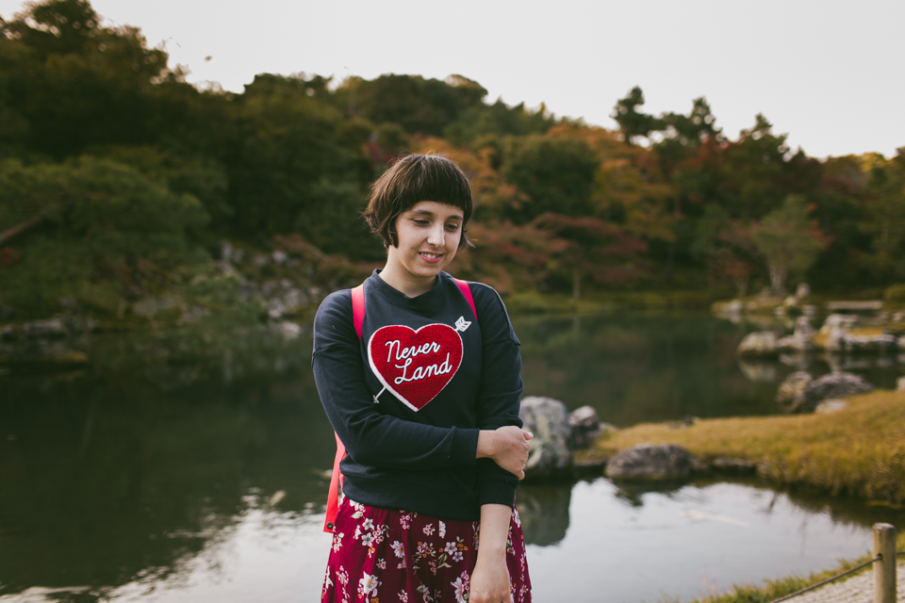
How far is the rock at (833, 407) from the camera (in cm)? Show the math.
Opposite edges: (815, 407), (847, 404)
True size ≈ 31.4 cm
Size in pixels = √((847 − 815)² + (407 − 404)²) = 32 px
Focal length ≈ 600 px
Distance from the camera = focal length × true size ÷ size in pixels = 600 × 31.4 ÷ 32 = 588.8 cm
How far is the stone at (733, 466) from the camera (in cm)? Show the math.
Opposite edges: (710, 463), (756, 467)
True size ≈ 36.0 cm
Size in pixels = √((756 − 710)² + (467 − 463)²) = 46 px
Distance from the camera = focal length × true size ÷ size in pixels = 600 × 36.0 ÷ 46 = 469.6 cm
